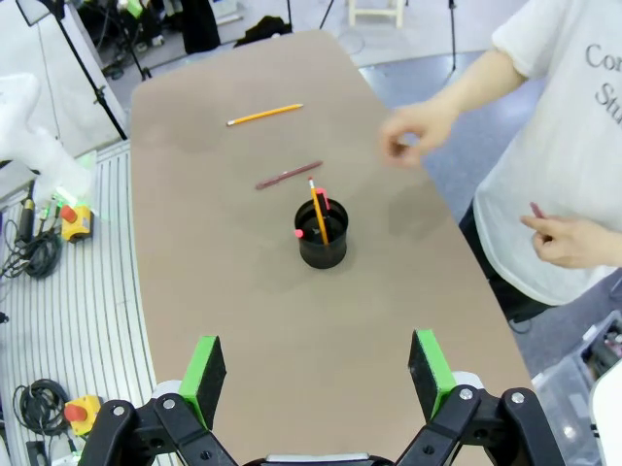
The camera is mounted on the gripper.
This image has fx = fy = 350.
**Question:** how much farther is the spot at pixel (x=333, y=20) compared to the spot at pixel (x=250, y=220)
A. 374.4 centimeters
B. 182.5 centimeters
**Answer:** B

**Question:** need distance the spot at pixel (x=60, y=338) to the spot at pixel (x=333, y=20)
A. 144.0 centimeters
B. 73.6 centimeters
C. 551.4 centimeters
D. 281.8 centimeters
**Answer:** D

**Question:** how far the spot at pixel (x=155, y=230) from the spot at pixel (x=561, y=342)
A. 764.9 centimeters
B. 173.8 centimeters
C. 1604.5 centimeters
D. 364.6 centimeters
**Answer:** B

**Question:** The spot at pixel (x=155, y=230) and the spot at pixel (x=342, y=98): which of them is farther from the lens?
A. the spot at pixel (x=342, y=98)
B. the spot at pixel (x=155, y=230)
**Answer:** A

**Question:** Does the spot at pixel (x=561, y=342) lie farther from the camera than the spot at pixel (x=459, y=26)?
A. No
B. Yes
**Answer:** A

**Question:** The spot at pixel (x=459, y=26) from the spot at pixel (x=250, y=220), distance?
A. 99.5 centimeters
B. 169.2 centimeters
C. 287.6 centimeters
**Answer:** C

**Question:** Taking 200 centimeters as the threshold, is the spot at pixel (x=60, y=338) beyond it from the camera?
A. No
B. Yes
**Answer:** A

